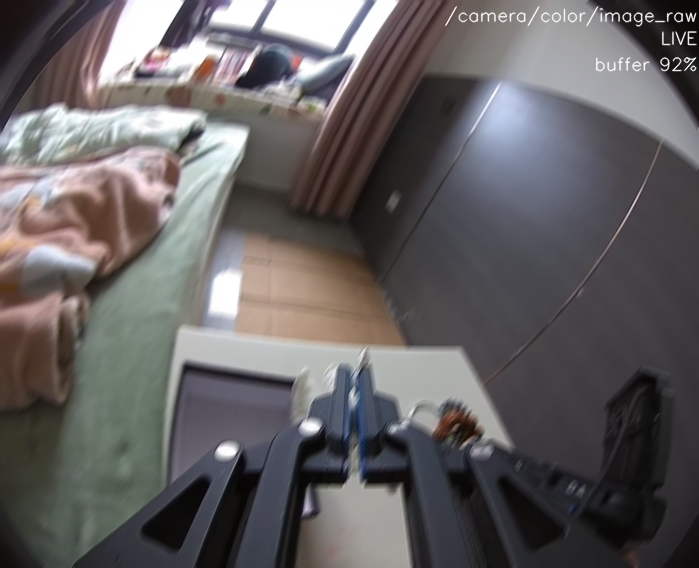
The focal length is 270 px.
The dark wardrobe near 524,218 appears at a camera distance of 679 mm.
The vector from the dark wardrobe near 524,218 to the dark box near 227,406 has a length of 874 mm.
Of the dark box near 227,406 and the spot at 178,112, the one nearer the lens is the dark box near 227,406.
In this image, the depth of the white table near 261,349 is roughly 292 mm.
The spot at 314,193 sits 1498 mm from the camera.
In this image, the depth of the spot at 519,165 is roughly 685 mm.
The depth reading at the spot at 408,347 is 1112 mm.
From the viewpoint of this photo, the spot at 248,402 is 227 mm away.
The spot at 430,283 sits 1042 mm from the camera.
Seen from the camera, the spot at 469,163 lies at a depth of 893 mm.
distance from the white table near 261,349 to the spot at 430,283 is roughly 870 mm
